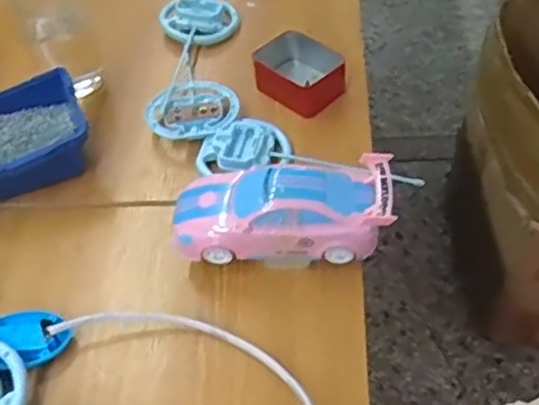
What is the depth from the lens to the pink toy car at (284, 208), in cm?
59.1
